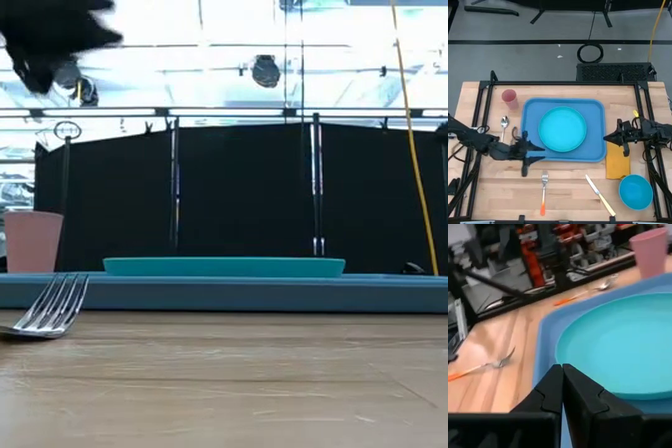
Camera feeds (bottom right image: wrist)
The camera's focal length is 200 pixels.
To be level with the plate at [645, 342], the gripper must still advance 20.8cm.
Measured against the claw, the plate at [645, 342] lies right.
